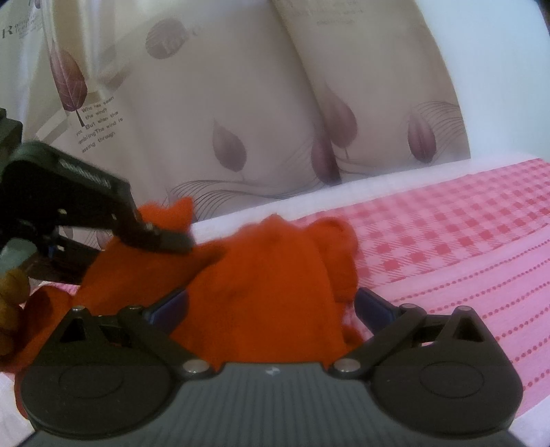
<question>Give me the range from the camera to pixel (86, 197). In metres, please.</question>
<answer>About 0.131 metres.</answer>
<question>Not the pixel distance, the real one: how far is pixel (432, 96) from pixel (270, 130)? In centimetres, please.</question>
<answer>About 28.9 centimetres.</answer>
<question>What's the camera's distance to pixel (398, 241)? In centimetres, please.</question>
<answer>About 22.3 centimetres.</answer>
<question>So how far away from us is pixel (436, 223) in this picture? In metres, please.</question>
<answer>About 0.223 metres.</answer>
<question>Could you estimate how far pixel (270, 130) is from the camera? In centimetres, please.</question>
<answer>About 40.2 centimetres.</answer>
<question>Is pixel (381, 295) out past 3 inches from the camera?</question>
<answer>Yes.</answer>
